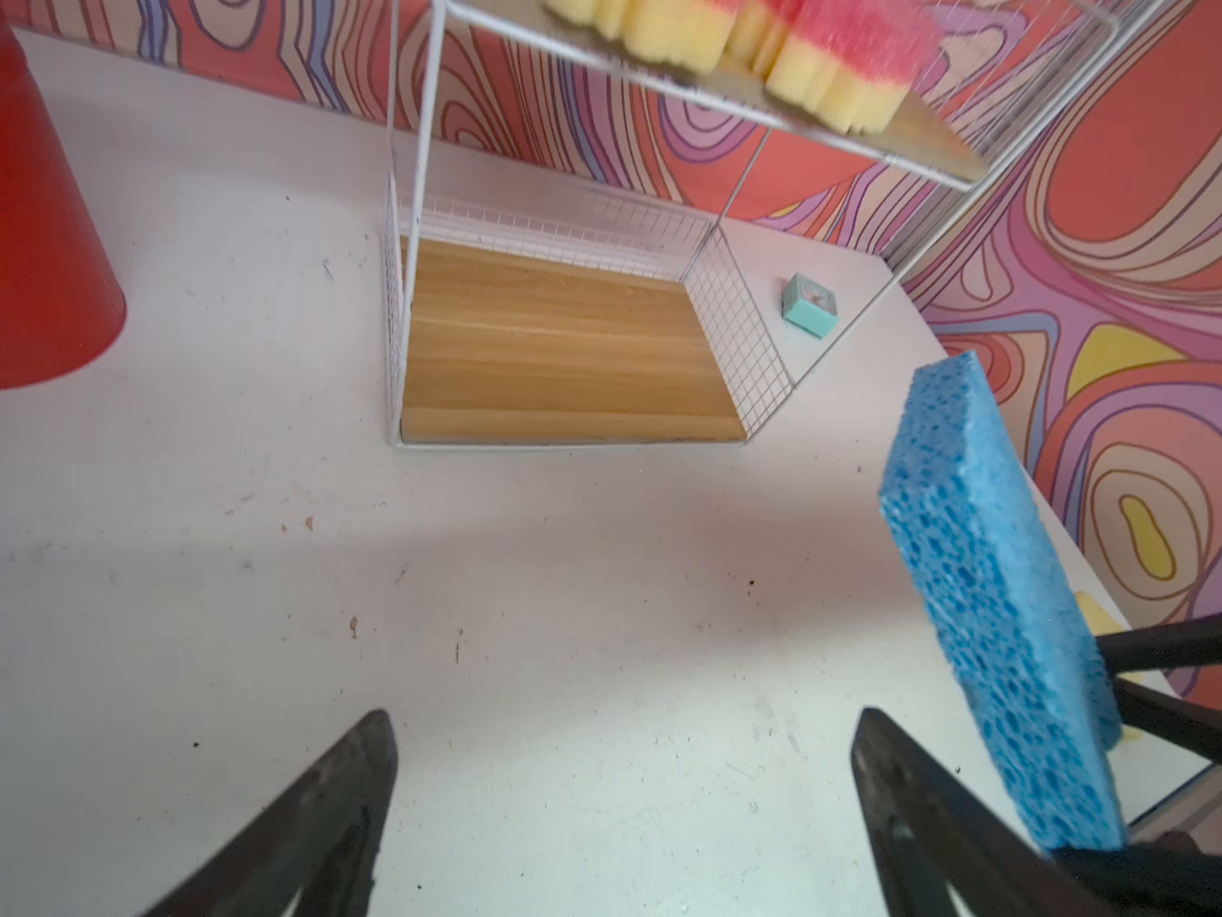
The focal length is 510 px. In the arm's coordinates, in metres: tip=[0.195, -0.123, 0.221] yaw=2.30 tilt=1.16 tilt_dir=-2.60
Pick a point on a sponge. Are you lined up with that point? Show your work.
Sponge: at (997, 620)
Going straight down, the gripper lands at: (440, 824)
Gap right in the picture: about 0.063 m
Gap up in the picture: about 0.019 m
Picture right, in the arm's axes = (cos(yaw), sin(yaw)) = (cos(2.30), sin(2.30)) = (-0.666, 0.746)
Picture up, in the arm's axes = (-sin(yaw), cos(yaw)) = (-0.746, -0.666)
Move = gap right * picture right + gap up * picture up = 0.063 * (-0.666, 0.746) + 0.019 * (-0.746, -0.666) = (-0.056, 0.034) m
New position = tip + move = (0.195, -0.123) + (-0.056, 0.034) = (0.139, -0.089) m
Distance to move = sqrt((-0.056)^2 + 0.034^2) = 0.066 m
Lined up (within 0.02 m)? 0.066 >= 0.02, so no
